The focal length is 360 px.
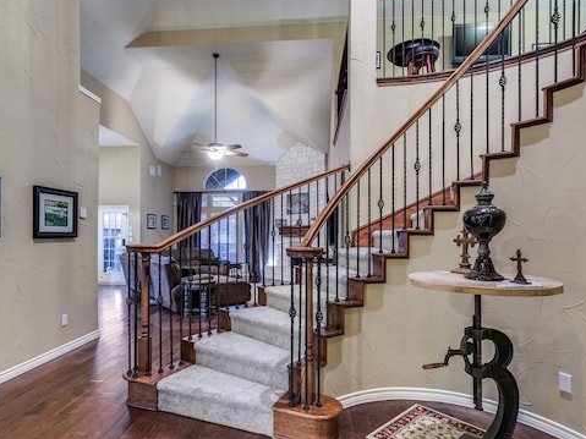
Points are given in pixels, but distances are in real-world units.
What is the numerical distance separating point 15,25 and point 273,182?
6.79 metres

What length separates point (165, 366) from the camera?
287 centimetres

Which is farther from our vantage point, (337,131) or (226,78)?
(226,78)

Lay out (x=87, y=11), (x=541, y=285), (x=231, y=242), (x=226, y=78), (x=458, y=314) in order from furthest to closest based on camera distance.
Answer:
(x=231, y=242), (x=226, y=78), (x=87, y=11), (x=458, y=314), (x=541, y=285)

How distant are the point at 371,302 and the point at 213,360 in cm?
127

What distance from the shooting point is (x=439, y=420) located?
2.35 m

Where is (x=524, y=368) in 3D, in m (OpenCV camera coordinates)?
(1.53, 0.99, 2.35)

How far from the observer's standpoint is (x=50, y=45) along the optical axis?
3524 millimetres

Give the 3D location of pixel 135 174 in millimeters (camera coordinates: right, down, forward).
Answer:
(-3554, -1010, 8073)

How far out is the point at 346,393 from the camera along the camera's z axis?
2.53 m

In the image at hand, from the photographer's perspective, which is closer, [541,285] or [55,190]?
[541,285]

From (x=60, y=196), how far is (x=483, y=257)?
12.4 ft

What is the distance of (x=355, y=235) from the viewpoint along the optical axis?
3.81 meters

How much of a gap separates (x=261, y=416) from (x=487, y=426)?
1475 mm

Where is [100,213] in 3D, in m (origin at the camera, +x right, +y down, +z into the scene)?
(-4.36, -0.13, 8.10)

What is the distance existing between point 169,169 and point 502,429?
30.7 ft

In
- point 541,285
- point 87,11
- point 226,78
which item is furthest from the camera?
point 226,78

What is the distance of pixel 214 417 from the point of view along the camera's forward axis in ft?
7.58

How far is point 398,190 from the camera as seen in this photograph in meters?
3.76

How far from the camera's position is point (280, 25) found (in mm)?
6276

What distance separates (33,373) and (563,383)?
4051 millimetres

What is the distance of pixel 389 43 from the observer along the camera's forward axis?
628cm

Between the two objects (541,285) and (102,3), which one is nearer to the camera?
(541,285)
